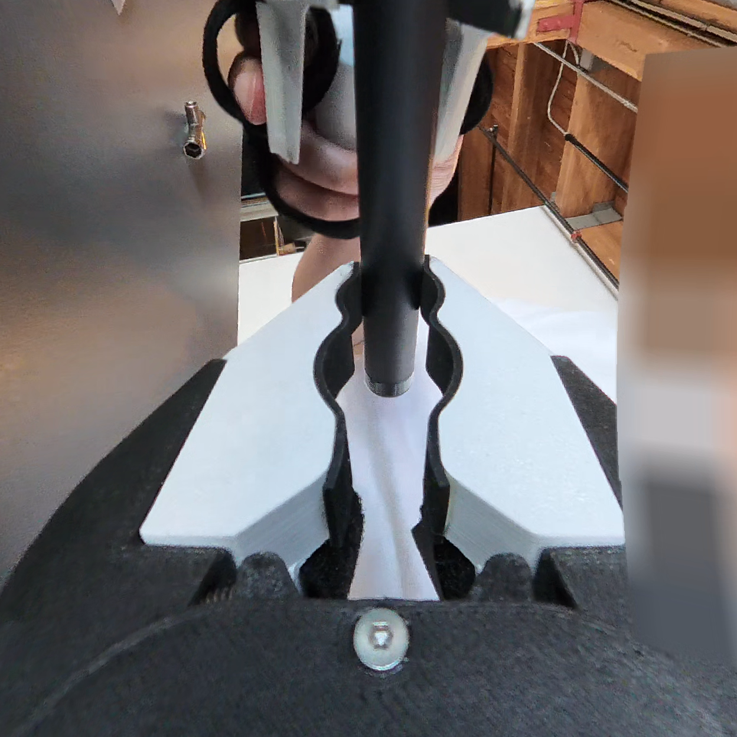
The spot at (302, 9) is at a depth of 101 mm.
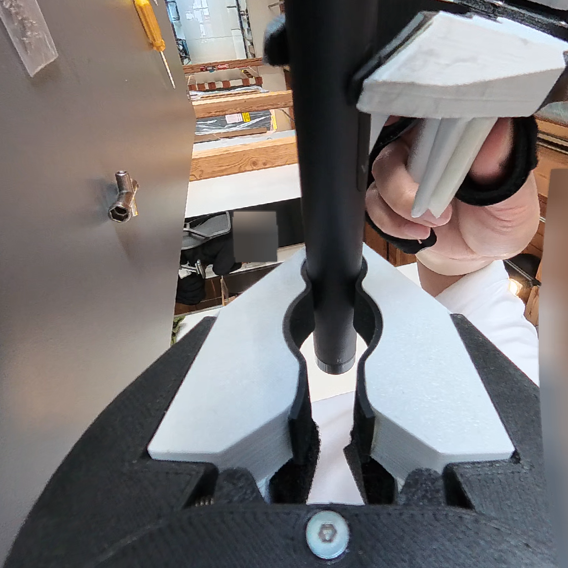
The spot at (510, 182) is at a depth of 123 mm.
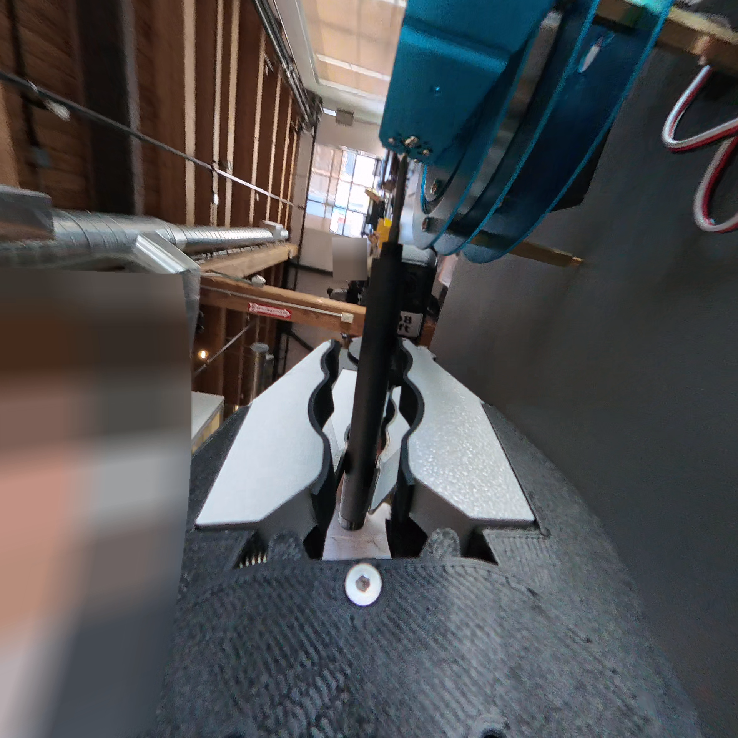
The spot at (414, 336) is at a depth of 280 mm.
